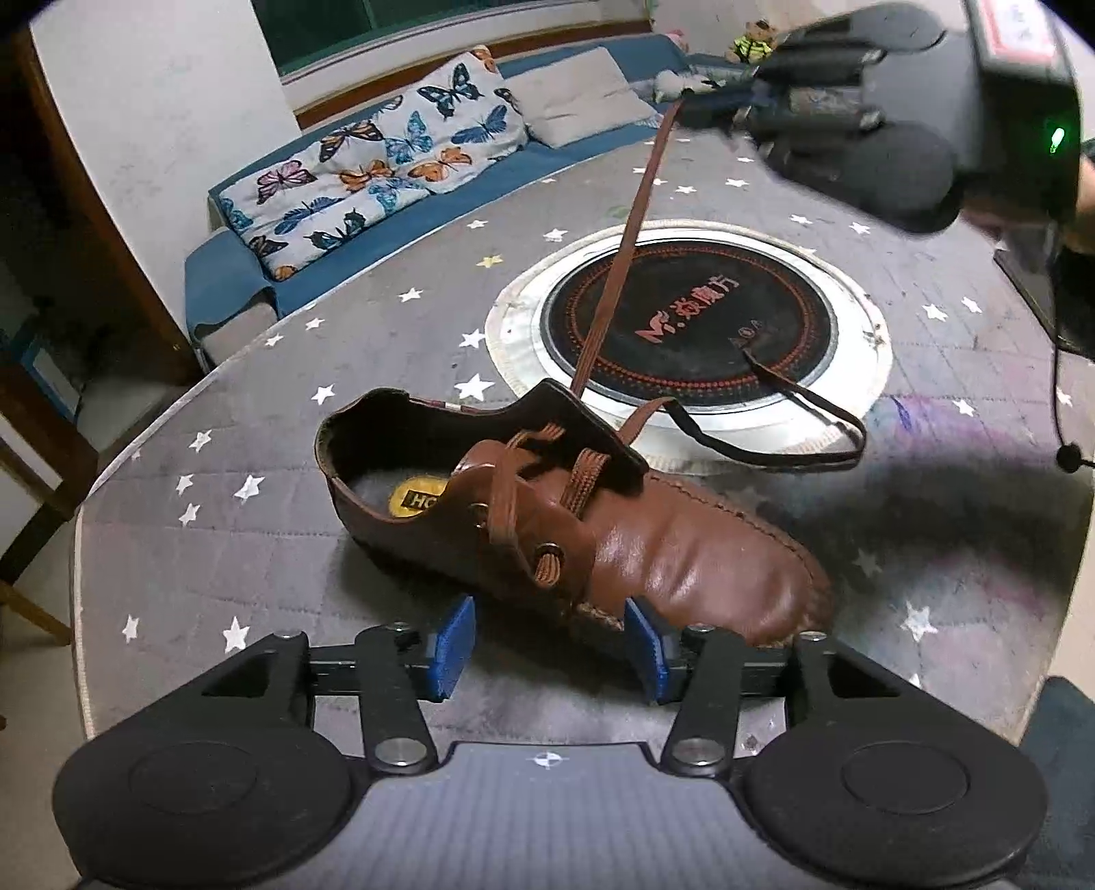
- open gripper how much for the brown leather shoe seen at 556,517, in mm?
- 79 millimetres
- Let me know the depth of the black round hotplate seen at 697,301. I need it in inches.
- 15.0 inches
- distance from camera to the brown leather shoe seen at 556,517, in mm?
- 179 millimetres
